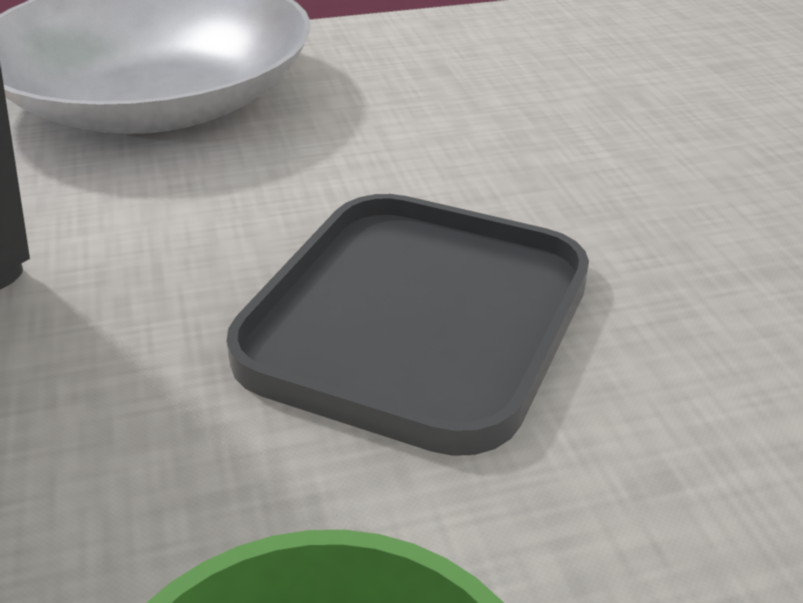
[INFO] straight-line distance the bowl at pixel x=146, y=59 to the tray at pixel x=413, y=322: 28cm
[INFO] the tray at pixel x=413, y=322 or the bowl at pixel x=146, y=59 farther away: The bowl
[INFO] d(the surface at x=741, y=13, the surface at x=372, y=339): 41cm
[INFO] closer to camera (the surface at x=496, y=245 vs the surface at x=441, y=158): The surface at x=496, y=245
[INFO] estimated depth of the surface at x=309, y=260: 37cm
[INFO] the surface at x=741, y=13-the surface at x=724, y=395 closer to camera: The surface at x=724, y=395
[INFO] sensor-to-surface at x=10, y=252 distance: 36cm
